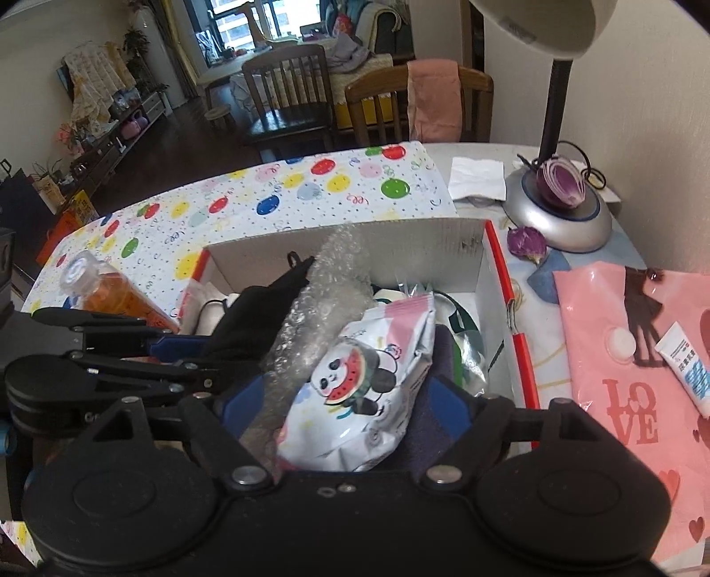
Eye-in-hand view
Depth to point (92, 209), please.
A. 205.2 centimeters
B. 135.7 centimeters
A. 205.2 centimeters
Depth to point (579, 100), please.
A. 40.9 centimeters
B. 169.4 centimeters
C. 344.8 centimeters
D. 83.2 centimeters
A. 40.9 centimeters
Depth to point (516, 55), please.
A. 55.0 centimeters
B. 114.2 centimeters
A. 55.0 centimeters
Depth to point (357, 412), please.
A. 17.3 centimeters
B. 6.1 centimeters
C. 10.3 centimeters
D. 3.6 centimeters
A. 17.3 centimeters
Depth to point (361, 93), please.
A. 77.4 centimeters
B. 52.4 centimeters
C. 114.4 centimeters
A. 77.4 centimeters
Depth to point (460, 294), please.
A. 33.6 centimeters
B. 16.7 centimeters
A. 33.6 centimeters
